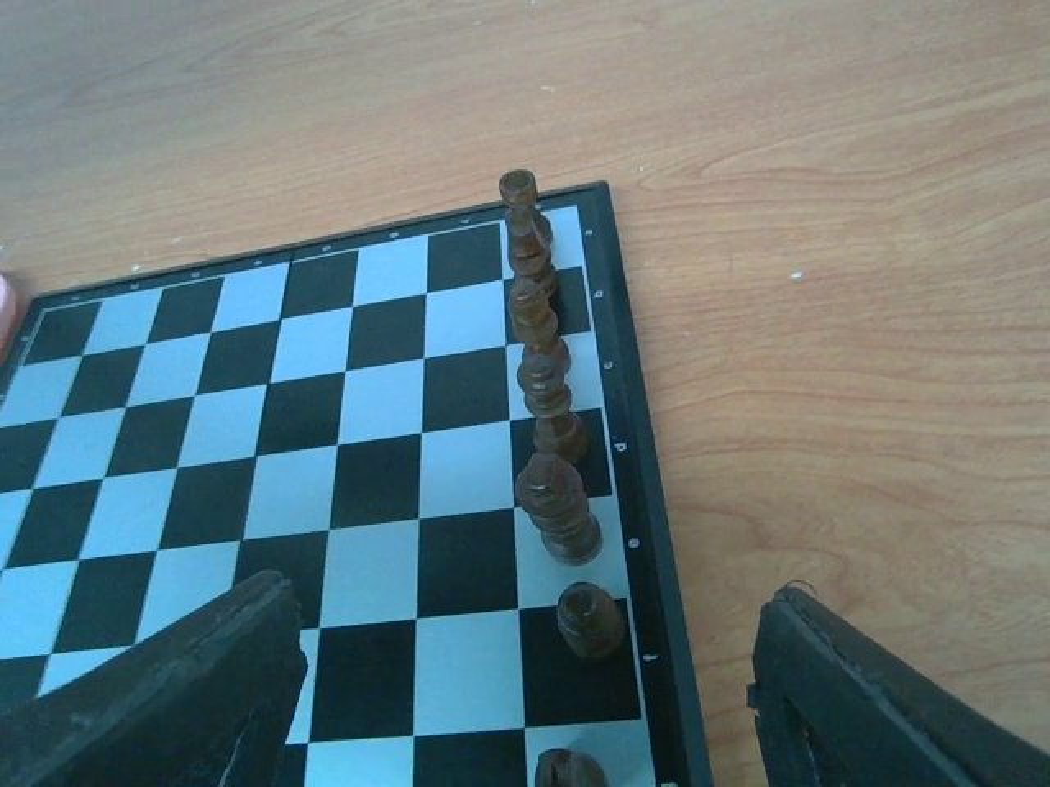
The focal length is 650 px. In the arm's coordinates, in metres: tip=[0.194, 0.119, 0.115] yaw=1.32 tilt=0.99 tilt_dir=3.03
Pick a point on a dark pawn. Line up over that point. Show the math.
Dark pawn: at (593, 627)
Going straight down, the gripper lands at: (607, 684)
Error right in the image ≈ -0.001 m
Error up in the image ≈ 0.010 m
Image right, in the arm's axes = (cos(yaw), sin(yaw)) = (cos(1.32), sin(1.32)) = (0.248, 0.969)
Image up, in the arm's axes = (-sin(yaw), cos(yaw)) = (-0.969, 0.248)
Move = error right * image right + error up * image up = -0.001 * (0.248, 0.969) + 0.010 * (-0.969, 0.248) = (-0.010, 0.002) m
Target = tip + move = (0.194, 0.119) + (-0.010, 0.002) = (0.184, 0.121) m
Length of the move = sqrt((-0.010)^2 + 0.002^2) = 0.010 m
Lined up before the move (within 0.02 m)? 0.010 < 0.02, so yes
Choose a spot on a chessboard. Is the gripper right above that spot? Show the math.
Chessboard: at (304, 410)
Going straight down, the gripper lands at: (607, 684)
Error right in the image ≈ -0.109 m
Error up in the image ≈ 0.095 m
Image right, in the arm's axes = (cos(yaw), sin(yaw)) = (cos(1.32), sin(1.32)) = (0.248, 0.969)
Image up, in the arm's axes = (-sin(yaw), cos(yaw)) = (-0.969, 0.248)
Move = error right * image right + error up * image up = -0.109 * (0.248, 0.969) + 0.095 * (-0.969, 0.248) = (-0.119, -0.082) m
Target = tip + move = (0.194, 0.119) + (-0.119, -0.082) = (0.075, 0.037) m
Length of the move = sqrt((-0.119)^2 + (-0.082)^2) = 0.145 m
Lined up (within 0.02 m)? 0.145 >= 0.02, so no
